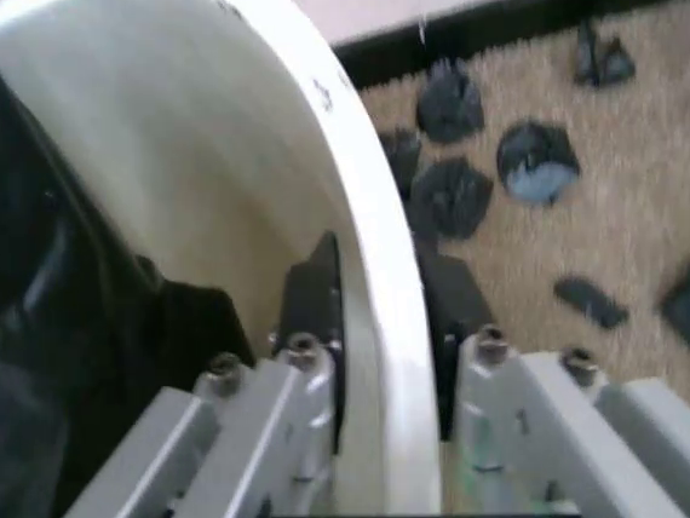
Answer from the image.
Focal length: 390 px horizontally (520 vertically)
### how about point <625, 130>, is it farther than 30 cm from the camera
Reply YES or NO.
YES.

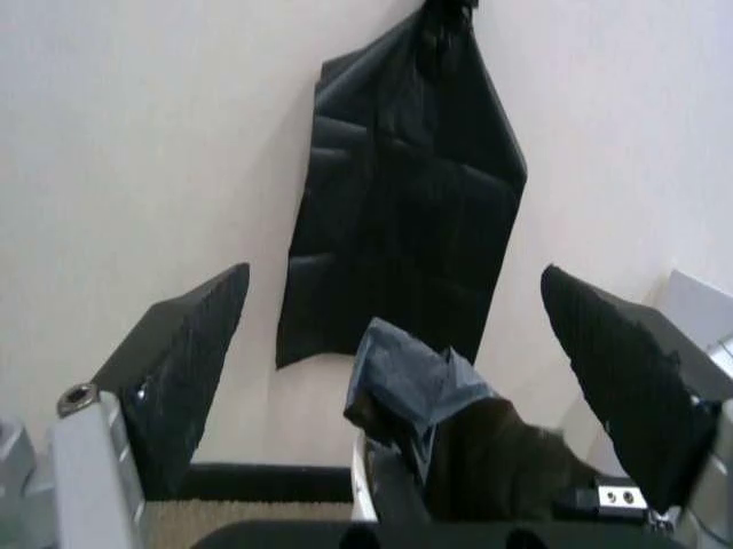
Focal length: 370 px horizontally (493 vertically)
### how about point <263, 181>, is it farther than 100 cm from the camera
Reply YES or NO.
NO.

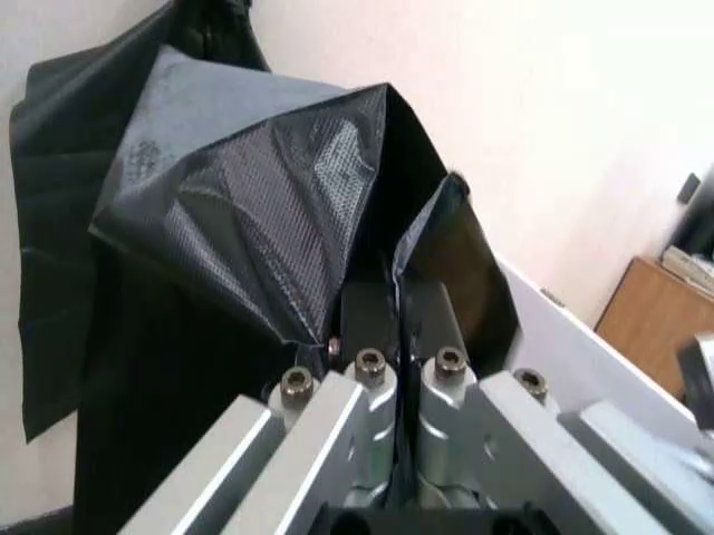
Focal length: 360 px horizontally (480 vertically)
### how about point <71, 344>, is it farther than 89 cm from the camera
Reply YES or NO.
NO.

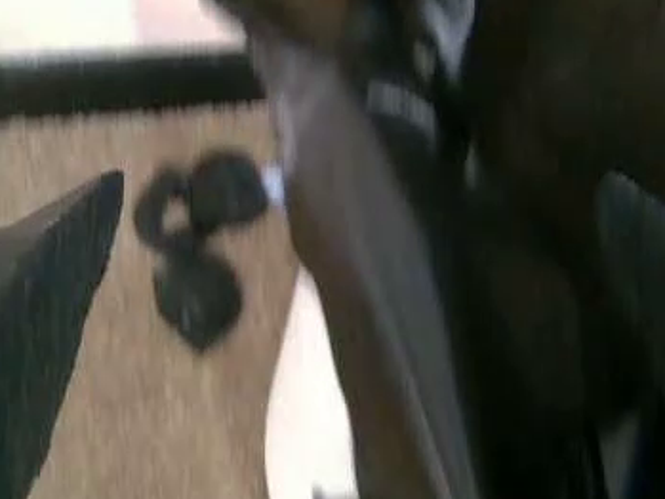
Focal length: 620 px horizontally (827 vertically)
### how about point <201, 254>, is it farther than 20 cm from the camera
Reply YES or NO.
YES.

